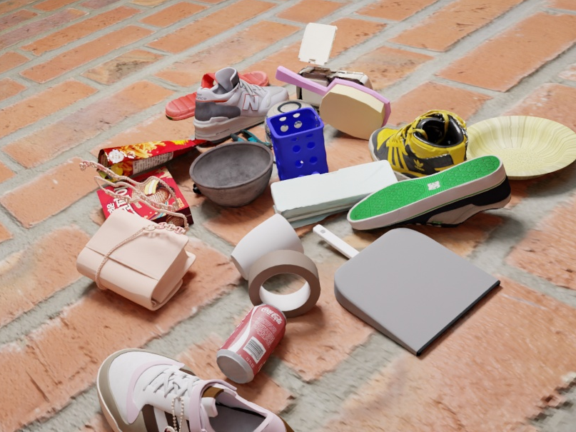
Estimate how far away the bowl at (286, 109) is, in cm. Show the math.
Edge pixels: (267, 141), (313, 107)
True size parallel to the image plane ≈ 11.1 cm
Apparent size = √((313 − 267)² + (141 − 107)²) = 57 px
Focal length ≈ 650 px
Distance from the camera = focal length × true size / apparent size = 650 × 11.1 / 57 = 126.6 cm
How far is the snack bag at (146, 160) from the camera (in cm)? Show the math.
Edge pixels: (97, 159), (208, 143)
True size parallel to the image plane ≈ 21.0 cm
Apparent size = √((208 − 97)² + (159 − 143)²) = 112 px
Distance from the camera = focal length × true size / apparent size = 650 × 21.0 / 112 = 121.9 cm
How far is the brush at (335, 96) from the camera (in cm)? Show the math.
Edge pixels: (276, 69), (386, 123)
True size parallel to the image plane ≈ 22.7 cm
Apparent size = √((386 − 276)² + (123 − 69)²) = 123 px
Distance from the camera = focal length × true size / apparent size = 650 × 22.7 / 123 = 120.0 cm
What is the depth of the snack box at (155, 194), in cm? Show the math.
Edge pixels: (99, 200), (186, 200)
True size parallel to the image plane ≈ 15.2 cm
Apparent size = 186 − 99 = 87 px
Distance from the camera = focal length × true size / apparent size = 650 × 15.2 / 87 = 113.6 cm
